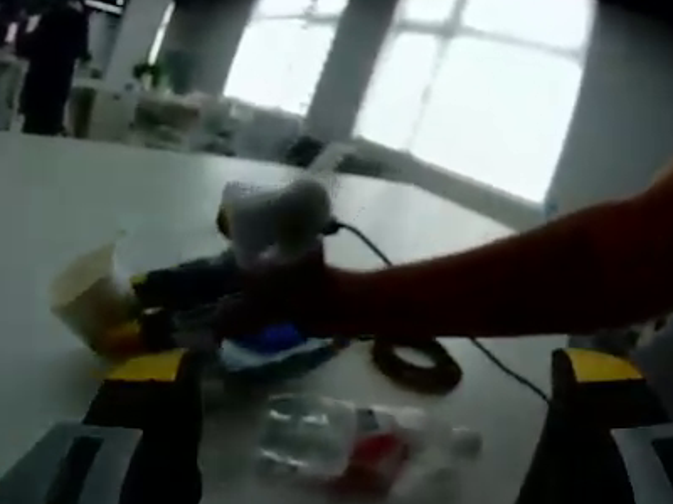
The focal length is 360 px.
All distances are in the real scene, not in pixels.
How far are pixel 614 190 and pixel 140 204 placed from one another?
251.6 centimetres

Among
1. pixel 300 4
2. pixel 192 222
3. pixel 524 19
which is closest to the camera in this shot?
pixel 192 222

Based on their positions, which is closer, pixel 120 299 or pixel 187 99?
pixel 120 299

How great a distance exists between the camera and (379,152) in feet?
9.756

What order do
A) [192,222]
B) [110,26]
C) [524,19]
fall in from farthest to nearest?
[110,26] → [524,19] → [192,222]

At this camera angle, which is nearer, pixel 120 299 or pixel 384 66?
pixel 120 299

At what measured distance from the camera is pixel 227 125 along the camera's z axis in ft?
9.111

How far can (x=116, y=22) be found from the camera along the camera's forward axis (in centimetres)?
395.4

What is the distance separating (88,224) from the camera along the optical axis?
44.2 centimetres

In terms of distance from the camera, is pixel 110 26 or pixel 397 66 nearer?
pixel 397 66

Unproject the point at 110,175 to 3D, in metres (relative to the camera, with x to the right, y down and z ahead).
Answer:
(-0.497, -0.146, 0.651)

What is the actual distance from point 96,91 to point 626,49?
4.098m

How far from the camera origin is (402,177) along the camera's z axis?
9.355 ft

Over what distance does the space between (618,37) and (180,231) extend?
283.6cm

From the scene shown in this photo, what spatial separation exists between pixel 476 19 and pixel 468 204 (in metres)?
1.546

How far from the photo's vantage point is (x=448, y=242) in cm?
106.2

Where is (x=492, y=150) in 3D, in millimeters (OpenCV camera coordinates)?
(1141, -733, 2367)

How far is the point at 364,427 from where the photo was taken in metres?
0.228

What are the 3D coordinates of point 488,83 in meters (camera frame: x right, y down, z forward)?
(1.146, -1.266, 2.306)

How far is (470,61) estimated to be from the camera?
7.783 ft

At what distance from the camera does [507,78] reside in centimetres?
221.0

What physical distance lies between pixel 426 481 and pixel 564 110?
8.425 feet

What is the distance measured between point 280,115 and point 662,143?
284.6 centimetres
